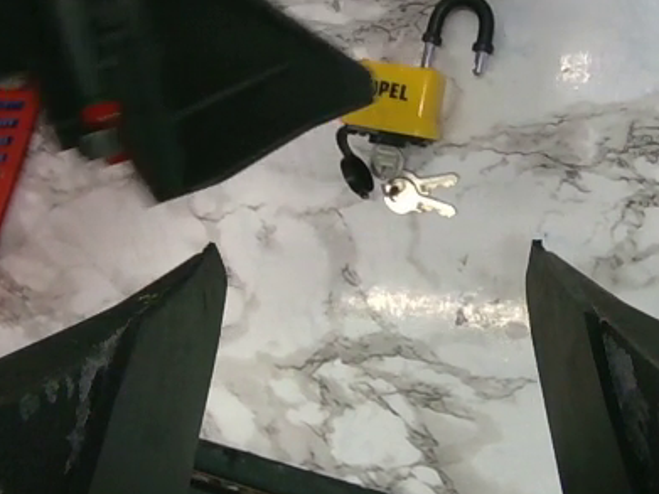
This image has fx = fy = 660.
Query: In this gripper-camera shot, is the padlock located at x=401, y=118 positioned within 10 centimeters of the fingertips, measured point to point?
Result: nope
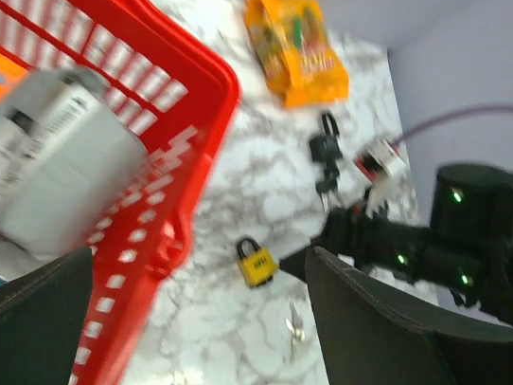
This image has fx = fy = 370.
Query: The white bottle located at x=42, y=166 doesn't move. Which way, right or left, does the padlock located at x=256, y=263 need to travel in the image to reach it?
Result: left
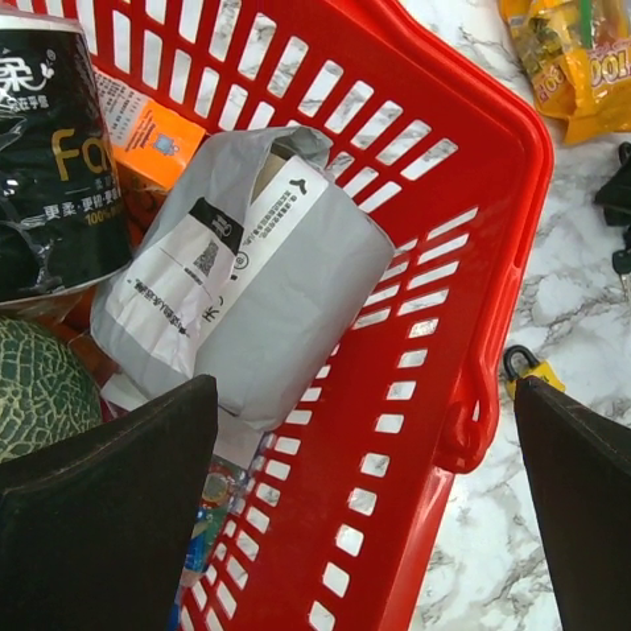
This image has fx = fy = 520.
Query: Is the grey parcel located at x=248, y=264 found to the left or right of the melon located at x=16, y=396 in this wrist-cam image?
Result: right
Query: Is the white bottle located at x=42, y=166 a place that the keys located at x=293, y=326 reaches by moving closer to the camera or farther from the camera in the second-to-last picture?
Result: closer
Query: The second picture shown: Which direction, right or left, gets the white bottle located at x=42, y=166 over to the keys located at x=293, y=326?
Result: right
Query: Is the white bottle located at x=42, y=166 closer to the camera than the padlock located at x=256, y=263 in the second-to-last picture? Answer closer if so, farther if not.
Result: closer
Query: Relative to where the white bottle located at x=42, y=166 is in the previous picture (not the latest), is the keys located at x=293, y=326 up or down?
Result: down
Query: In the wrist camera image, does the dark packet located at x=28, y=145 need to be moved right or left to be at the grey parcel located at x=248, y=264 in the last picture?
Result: right
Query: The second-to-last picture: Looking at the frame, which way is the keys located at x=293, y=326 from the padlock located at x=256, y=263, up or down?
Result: down
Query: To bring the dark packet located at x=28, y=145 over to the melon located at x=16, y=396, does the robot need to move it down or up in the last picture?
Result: down
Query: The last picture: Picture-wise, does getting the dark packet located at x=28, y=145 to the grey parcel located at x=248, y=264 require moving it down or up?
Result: down
